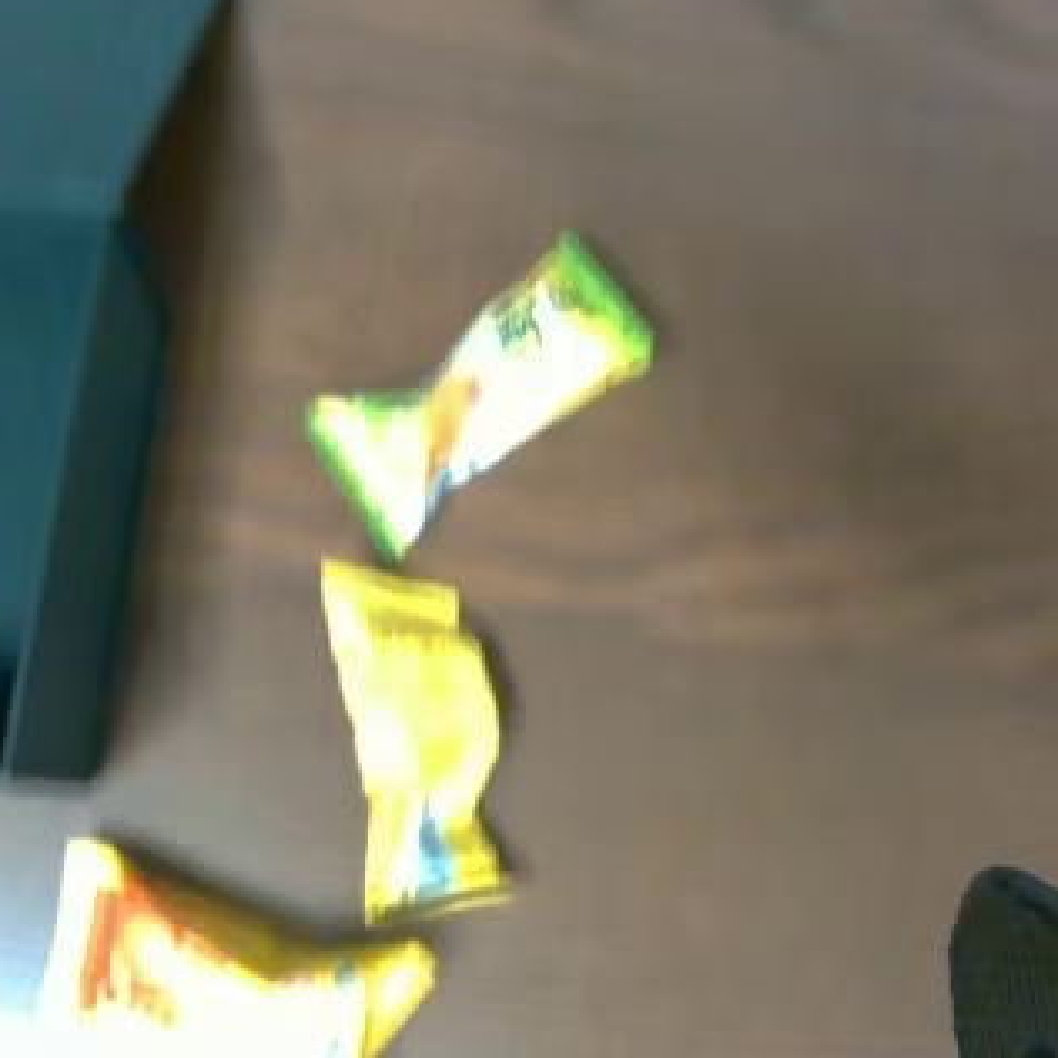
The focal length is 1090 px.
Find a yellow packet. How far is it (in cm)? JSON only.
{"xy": [413, 677], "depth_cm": 35.3}
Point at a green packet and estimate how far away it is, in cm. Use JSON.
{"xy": [557, 343], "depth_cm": 37.8}
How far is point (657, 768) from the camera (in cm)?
37.7
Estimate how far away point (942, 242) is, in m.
0.42
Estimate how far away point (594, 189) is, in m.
0.43
